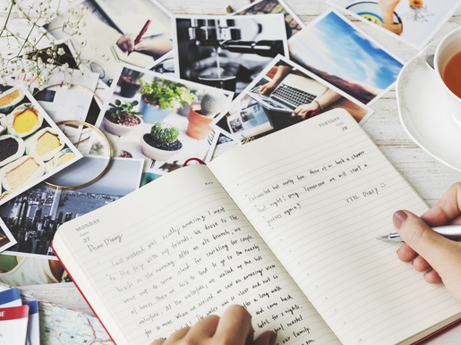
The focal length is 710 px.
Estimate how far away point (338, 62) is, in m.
0.636
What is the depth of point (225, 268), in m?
0.508
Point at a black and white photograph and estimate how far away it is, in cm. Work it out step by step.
Pixel: (65, 203)
Edge pixels: (8, 249), (140, 160)
Size in pixels = sqrt((140 - 8)^2 + (249 - 160)^2) = 159 px
Physical size: about 12.7 cm
Depth = focal length * physical size / size in pixels = 710 * 12.7 / 159 = 56.7 cm
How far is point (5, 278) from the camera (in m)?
0.534
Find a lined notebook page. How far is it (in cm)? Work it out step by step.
Pixel: (337, 230)
Edge pixels: (273, 135), (411, 339)
Size in pixels = sqrt((411 - 273)^2 + (339 - 135)^2) = 246 px
Physical size: about 18.7 cm
Depth = focal length * physical size / size in pixels = 710 * 18.7 / 246 = 54.0 cm
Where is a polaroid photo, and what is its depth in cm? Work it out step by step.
Pixel: (285, 100)
Edge pixels: (218, 122), (371, 109)
Size in pixels = sqrt((371 - 218)^2 + (122 - 109)^2) = 154 px
Physical size: about 13.2 cm
Depth = focal length * physical size / size in pixels = 710 * 13.2 / 154 = 60.9 cm
